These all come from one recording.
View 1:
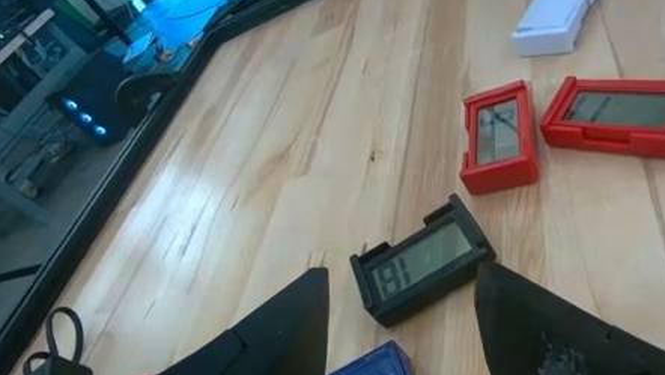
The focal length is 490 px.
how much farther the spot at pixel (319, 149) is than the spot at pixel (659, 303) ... 19 cm
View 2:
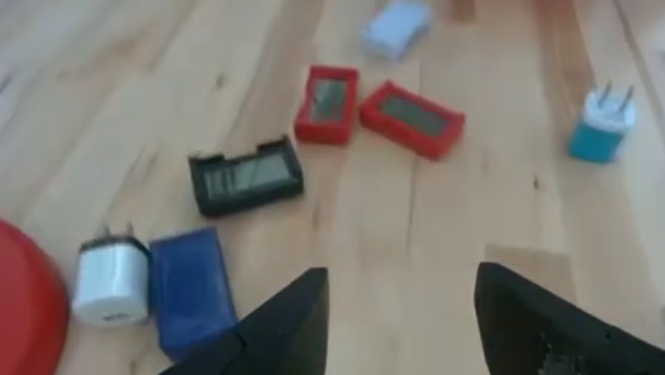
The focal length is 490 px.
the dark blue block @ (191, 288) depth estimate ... 24 cm
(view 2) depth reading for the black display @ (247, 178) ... 29 cm
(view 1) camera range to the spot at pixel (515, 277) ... 9 cm
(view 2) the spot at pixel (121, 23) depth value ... 42 cm
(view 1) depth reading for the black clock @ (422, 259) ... 22 cm
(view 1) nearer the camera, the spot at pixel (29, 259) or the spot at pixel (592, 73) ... the spot at pixel (592, 73)
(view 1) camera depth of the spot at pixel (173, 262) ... 36 cm
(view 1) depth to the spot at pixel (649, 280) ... 17 cm
